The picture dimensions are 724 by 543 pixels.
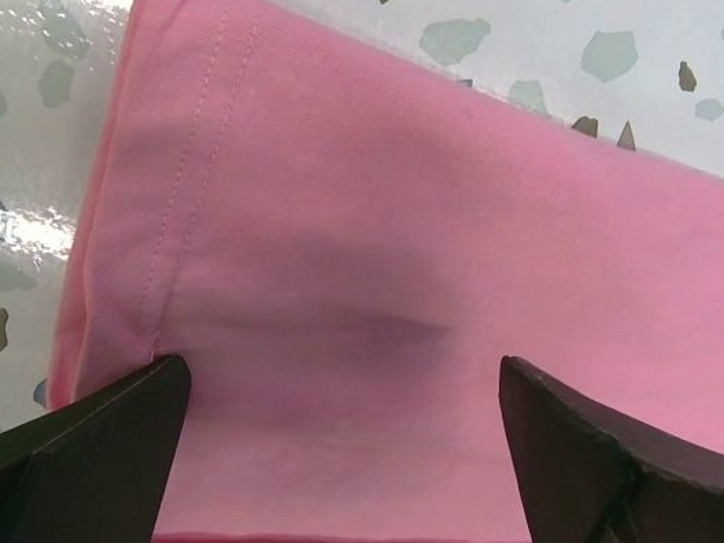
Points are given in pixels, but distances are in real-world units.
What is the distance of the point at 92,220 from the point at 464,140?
0.10 m

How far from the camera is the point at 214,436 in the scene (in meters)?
0.16

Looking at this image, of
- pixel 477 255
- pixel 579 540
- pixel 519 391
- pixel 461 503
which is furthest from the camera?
pixel 461 503

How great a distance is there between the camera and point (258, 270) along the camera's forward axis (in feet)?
0.47

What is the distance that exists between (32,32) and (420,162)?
99 millimetres

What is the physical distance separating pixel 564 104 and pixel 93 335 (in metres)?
0.15

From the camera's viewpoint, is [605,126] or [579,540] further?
[605,126]

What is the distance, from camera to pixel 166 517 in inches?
6.55

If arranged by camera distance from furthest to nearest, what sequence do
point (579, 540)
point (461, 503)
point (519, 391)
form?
point (461, 503) → point (519, 391) → point (579, 540)

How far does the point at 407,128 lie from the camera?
0.462 ft

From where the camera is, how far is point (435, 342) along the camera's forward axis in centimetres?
16.7

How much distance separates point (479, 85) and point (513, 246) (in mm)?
48

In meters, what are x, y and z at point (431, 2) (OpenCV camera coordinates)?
(0.019, -0.073, 0.145)

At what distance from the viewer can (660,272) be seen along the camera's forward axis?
0.18 metres

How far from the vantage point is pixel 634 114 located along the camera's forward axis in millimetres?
169

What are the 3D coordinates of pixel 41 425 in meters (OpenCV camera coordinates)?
(-0.057, 0.027, 0.094)

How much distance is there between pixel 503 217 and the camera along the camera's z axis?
0.16 meters

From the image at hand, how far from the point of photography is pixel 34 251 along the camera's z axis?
0.458ft

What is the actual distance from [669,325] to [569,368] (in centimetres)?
4.2

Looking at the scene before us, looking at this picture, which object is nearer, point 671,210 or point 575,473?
point 575,473

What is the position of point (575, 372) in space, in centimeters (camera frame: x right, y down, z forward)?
(7.5, 3.5, 18.5)

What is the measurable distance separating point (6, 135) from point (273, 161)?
65 millimetres

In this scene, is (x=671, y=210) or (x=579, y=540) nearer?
(x=579, y=540)
